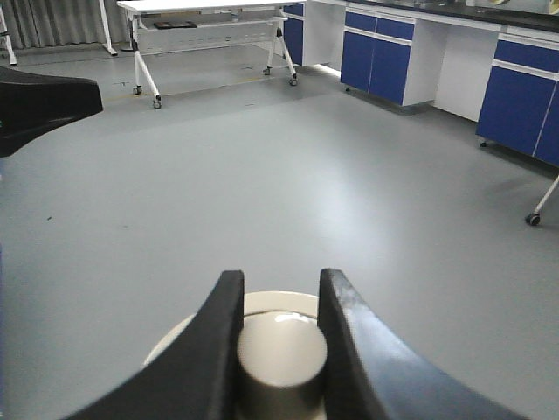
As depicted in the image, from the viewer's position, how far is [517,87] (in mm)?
2441

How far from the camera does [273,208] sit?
82.76 inches

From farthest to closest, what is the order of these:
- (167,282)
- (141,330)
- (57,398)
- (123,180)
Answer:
(123,180), (167,282), (141,330), (57,398)

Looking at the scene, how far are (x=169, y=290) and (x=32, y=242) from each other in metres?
0.69

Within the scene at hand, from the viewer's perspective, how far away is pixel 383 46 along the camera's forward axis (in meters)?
3.30

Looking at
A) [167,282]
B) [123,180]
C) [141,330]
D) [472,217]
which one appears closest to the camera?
[141,330]

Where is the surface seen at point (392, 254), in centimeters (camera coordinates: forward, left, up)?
(179.0, -47.4, -24.2)

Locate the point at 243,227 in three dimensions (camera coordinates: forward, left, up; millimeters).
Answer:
(1959, 154, -143)

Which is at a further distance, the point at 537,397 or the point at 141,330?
the point at 141,330

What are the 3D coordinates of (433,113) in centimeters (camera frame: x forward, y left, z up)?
(342.9, -122.9, 64.6)

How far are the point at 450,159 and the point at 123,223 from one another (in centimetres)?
189.3

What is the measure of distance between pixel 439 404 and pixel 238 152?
8.773 ft

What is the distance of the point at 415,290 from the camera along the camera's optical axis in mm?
1597

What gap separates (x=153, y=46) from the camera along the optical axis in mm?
3508

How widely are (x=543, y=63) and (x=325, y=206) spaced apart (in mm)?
1380

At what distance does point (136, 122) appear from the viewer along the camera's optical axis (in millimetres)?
3154

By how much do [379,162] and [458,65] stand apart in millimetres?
1151

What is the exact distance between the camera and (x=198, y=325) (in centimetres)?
9.1

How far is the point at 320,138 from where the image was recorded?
293.3 centimetres

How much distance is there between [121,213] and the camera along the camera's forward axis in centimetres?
205.8

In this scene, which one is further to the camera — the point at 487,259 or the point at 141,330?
the point at 487,259

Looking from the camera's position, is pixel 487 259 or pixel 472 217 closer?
pixel 487 259

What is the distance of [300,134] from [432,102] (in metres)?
1.20
